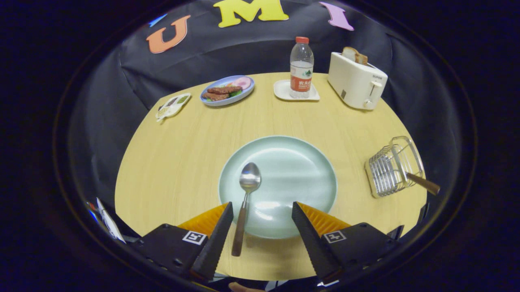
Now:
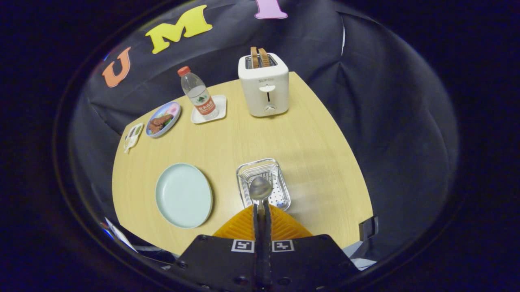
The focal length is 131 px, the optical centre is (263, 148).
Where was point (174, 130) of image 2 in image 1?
[246, 102]
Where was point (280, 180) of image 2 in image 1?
[386, 166]
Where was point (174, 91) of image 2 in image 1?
[234, 70]
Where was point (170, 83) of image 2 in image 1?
[232, 61]
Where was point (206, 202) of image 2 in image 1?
[319, 192]
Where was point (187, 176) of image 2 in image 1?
[285, 155]
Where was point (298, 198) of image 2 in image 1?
[395, 184]
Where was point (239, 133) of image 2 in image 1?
[340, 119]
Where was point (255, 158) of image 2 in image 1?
[363, 145]
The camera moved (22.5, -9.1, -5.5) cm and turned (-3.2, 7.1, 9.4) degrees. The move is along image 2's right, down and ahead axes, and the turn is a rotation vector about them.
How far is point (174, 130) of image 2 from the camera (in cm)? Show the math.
Match in image 1: (246, 102)
Lens distortion: too large to triangulate
Estimated depth ≈ 42.0 cm
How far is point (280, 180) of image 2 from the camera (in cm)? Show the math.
Match in image 1: (386, 166)
Lens distortion: too large to triangulate
Estimated depth ≈ 28.6 cm
